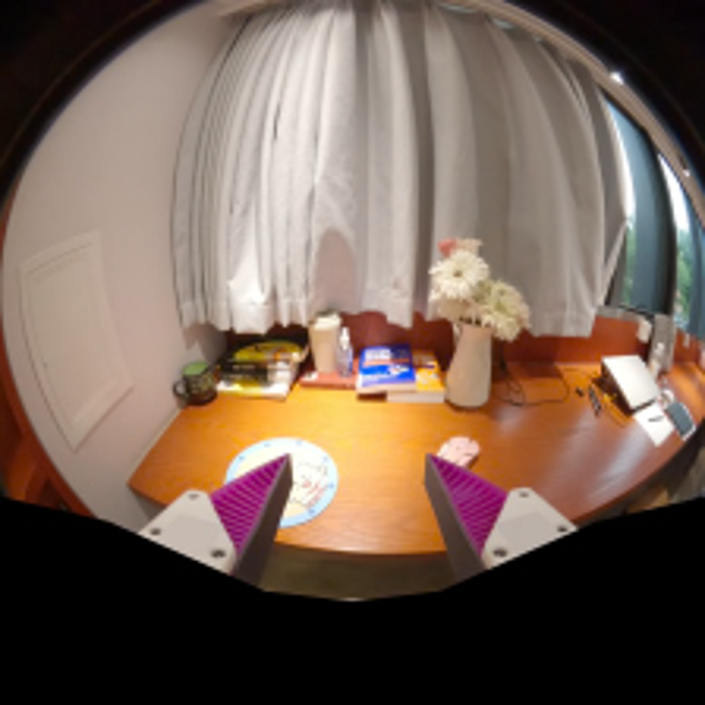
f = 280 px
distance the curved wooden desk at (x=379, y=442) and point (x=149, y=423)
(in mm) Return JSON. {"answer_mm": 550}
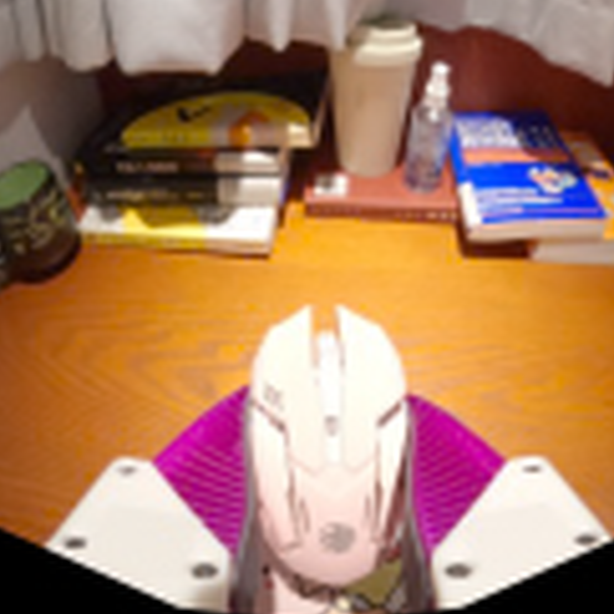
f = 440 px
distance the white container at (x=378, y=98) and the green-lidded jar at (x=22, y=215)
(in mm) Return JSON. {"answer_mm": 352}
